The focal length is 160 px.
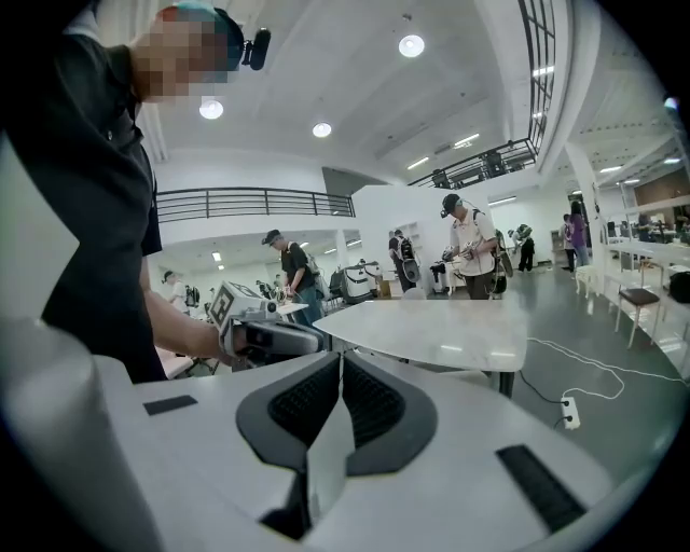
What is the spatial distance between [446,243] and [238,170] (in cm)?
582.7

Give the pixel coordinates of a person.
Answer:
[470, 254]

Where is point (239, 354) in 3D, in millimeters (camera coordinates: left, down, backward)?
(148, 113, -193)

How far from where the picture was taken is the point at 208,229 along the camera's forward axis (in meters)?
2.995

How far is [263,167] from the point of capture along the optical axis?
4.003m

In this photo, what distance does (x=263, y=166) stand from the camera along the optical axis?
400.5 centimetres

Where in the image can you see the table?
(431, 329)

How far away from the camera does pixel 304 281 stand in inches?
84.18

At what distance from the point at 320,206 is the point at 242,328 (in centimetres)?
544.8

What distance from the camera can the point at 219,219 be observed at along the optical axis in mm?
3119

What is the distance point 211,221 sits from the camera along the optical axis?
3.027 m

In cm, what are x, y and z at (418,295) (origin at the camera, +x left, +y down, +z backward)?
(-59.2, 17.7, -123.8)

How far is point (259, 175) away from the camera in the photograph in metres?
3.926

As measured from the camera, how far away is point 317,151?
5.039 metres
